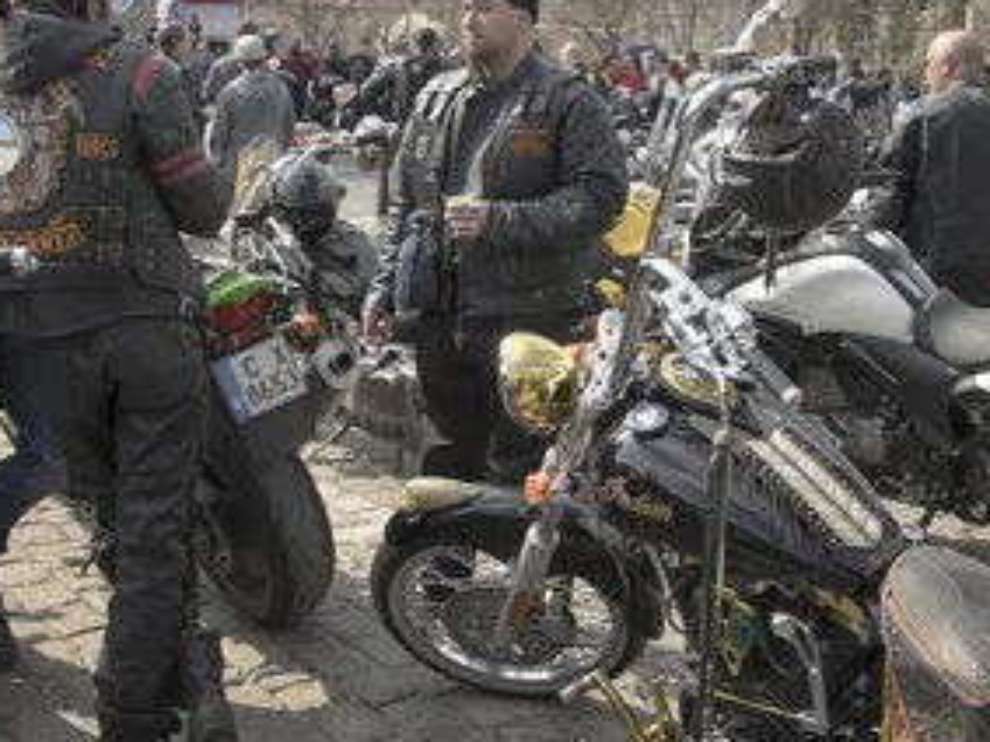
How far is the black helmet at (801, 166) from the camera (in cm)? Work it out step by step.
Edge pixels: (720, 166), (863, 166)
True span ≈ 28.1 cm
Apparent span = 863 - 720 = 143 px
Focal length ≈ 1430 px
Depth = focal length * true span / apparent span = 1430 * 28.1 / 143 = 281.0 cm
